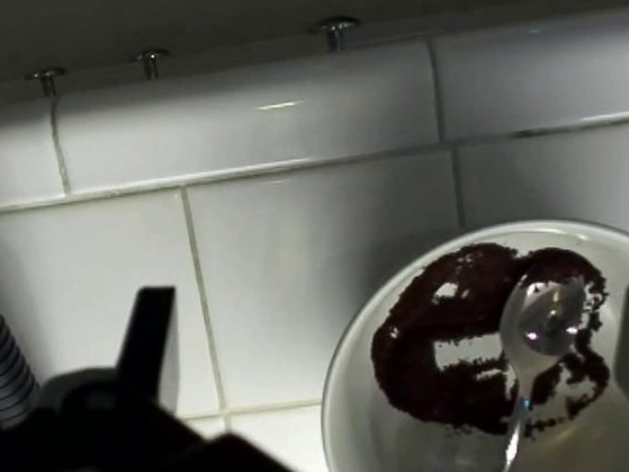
Depth of the point at (116, 345) from the viewer in centimetres?
About 36.0 centimeters from the camera.
What's the front-to-back distance from the point at (69, 309) to the point at (25, 20), relative to the camera in centimetres?
My estimate is 89.8 centimeters.
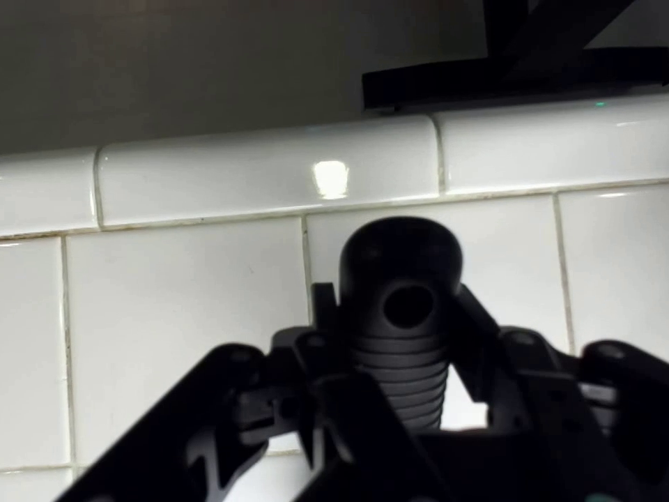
Depth of the point at (239, 23) from the viewer in centimetres?
About 120.8 centimeters from the camera.
What's the front-to-back distance from the point at (279, 464) to the point at (95, 94), relative to the camera in centimetres?
My estimate is 97.7 centimeters.
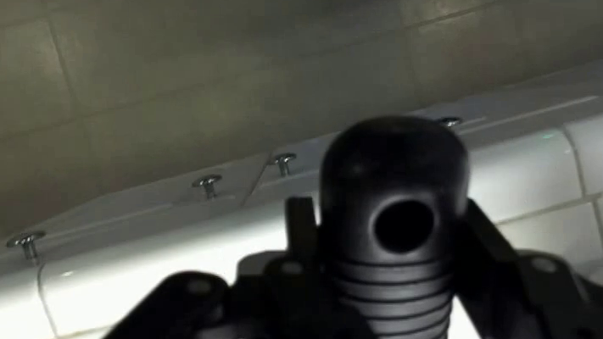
Depth of the point at (145, 94) from the viewer in centimetres?
About 129.1 centimeters from the camera.
